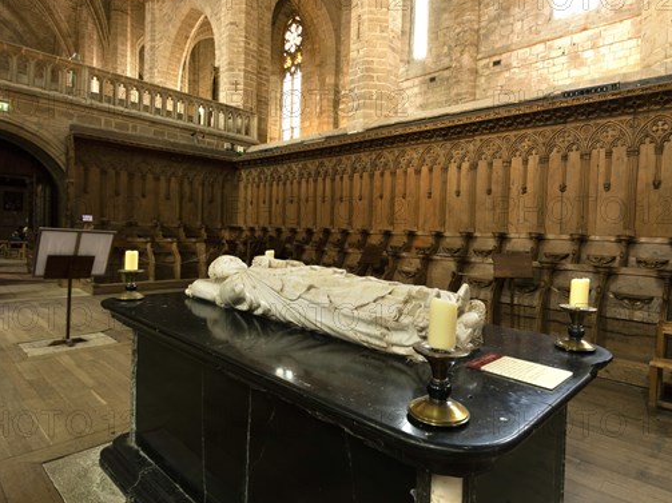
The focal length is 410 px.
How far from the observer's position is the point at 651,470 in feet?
7.05

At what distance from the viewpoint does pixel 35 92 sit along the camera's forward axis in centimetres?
846

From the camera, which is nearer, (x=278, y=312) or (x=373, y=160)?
(x=278, y=312)

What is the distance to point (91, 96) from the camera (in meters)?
9.45

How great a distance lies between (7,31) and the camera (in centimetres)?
2110

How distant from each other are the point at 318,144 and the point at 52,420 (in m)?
6.33

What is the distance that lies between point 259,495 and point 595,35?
34.3 feet

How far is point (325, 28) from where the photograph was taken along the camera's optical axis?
13778 mm

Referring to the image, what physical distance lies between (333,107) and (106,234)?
35.3 feet

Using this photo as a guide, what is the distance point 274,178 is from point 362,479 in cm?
867

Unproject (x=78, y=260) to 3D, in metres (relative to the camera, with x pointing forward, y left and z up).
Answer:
(4.31, 2.59, -0.09)

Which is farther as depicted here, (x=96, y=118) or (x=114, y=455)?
(x=96, y=118)

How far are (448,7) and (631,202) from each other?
28.5 ft

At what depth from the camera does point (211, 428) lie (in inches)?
70.9

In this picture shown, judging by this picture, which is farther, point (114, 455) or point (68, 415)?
point (68, 415)

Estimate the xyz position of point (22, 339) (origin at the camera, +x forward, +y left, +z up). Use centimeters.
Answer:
(438, 318, -90)

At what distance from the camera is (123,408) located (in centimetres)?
292

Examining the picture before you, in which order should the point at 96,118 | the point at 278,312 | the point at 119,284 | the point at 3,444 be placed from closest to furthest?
the point at 278,312
the point at 3,444
the point at 119,284
the point at 96,118

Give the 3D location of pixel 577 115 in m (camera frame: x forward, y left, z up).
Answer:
(4.80, -2.91, 1.64)

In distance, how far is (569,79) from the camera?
8.83 metres

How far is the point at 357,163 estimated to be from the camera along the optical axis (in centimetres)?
749

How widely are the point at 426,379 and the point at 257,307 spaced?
1052mm

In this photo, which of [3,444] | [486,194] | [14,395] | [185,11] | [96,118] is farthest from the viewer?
[185,11]
